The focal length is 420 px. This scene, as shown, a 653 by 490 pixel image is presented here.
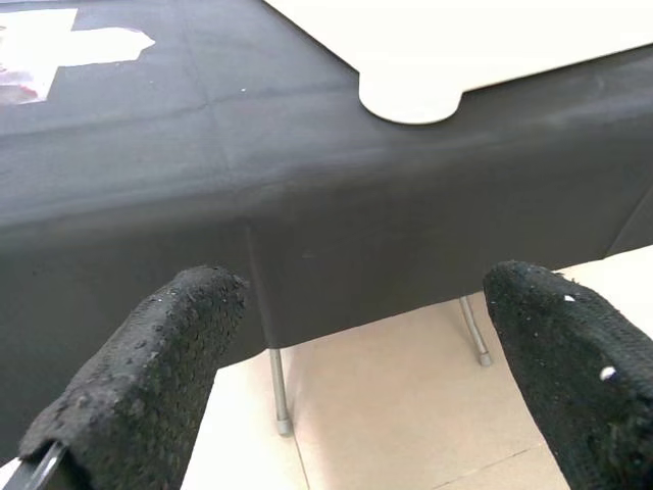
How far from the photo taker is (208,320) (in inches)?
3.18

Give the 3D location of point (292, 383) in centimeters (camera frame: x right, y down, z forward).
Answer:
(-8.4, 30.3, 90.4)

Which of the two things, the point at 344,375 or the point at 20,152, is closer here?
the point at 20,152

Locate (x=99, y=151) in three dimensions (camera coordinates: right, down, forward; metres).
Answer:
(-0.122, -0.049, 0.216)

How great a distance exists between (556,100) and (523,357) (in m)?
0.213

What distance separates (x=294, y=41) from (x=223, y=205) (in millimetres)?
163

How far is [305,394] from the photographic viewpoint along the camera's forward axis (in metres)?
0.885

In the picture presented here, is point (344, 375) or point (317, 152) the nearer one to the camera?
point (317, 152)

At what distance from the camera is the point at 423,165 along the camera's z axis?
217 mm

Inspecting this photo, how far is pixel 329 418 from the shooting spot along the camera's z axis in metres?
0.848

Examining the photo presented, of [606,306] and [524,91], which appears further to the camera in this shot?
[524,91]

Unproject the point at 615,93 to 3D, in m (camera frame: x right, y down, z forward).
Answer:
(0.173, -0.092, 0.248)

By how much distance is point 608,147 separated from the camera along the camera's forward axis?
0.779 feet

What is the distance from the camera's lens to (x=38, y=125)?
22.7 centimetres

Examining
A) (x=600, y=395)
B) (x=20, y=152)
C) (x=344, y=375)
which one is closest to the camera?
(x=600, y=395)

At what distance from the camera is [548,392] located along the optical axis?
7.5cm

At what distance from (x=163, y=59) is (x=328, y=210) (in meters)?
0.170

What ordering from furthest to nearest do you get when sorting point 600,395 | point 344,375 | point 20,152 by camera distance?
point 344,375
point 20,152
point 600,395

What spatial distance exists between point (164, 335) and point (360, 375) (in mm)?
903

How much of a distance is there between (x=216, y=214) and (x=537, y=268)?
15.7 centimetres

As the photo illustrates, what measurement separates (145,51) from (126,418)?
301mm

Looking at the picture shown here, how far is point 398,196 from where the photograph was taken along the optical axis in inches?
8.78

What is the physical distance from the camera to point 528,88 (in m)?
0.247
